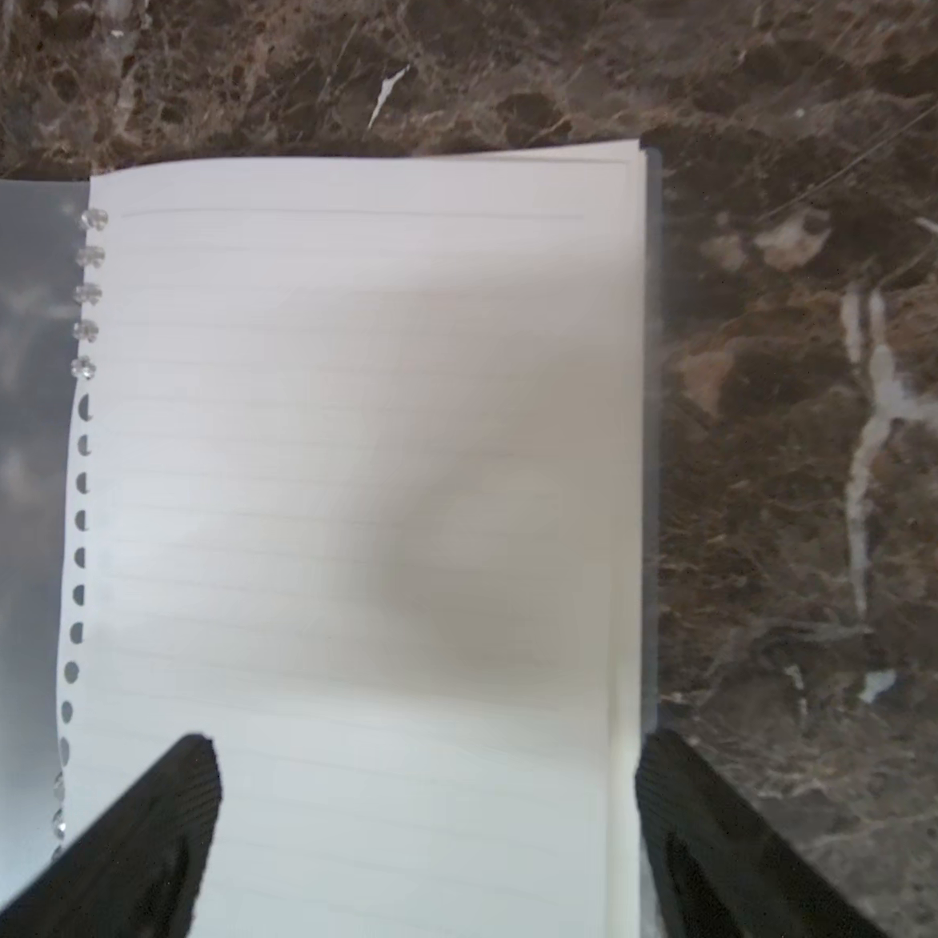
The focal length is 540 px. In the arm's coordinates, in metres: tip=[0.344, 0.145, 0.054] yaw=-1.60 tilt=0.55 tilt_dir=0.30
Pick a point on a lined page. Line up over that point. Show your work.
Lined page: at (358, 419)
Spot straight below the gripper: (462, 677)
Gap right in the image ≈ -0.028 m
Gap up in the image ≈ 0.061 m
Image right, in the arm's axes = (cos(yaw), sin(yaw)) = (cos(-1.60), sin(-1.60)) = (-0.029, -1.000)
Image up, in the arm's axes = (-sin(yaw), cos(yaw)) = (1.000, -0.029)
Move = gap right × image right + gap up × image up = -0.028 × (-0.029, -1.000) + 0.061 × (1.000, -0.029) = (0.062, 0.026) m
Goal = tip + move = (0.344, 0.145) + (0.062, 0.026) = (0.406, 0.171) m
Distance to move = √(0.062² + 0.026²) = 0.067 m
Lined up before moving (within 0.02 m)? 0.067 ≥ 0.02, so no
